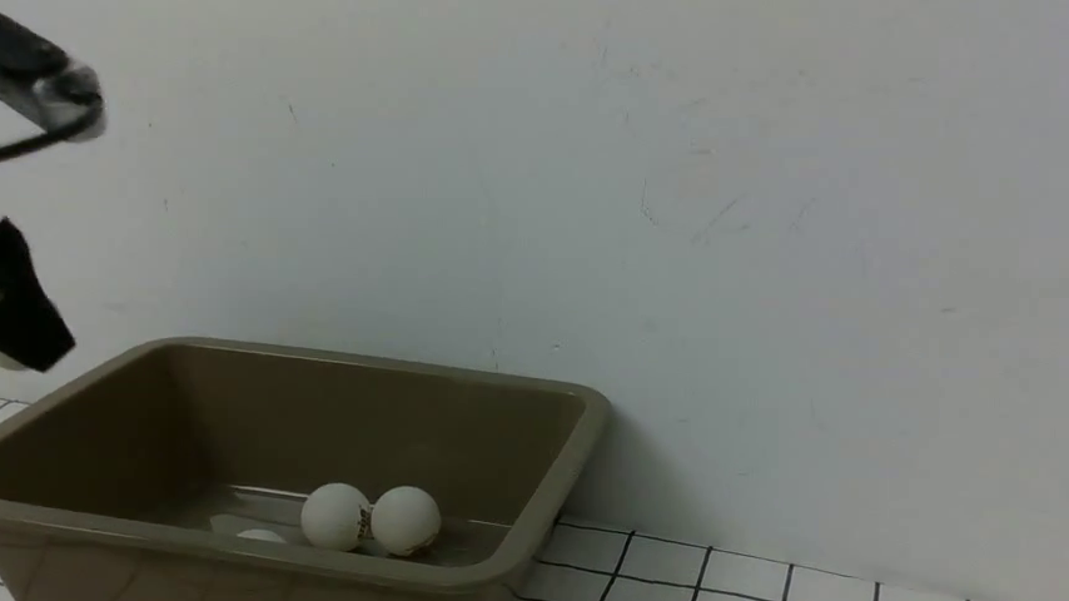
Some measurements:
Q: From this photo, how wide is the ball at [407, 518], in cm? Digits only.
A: 3.9
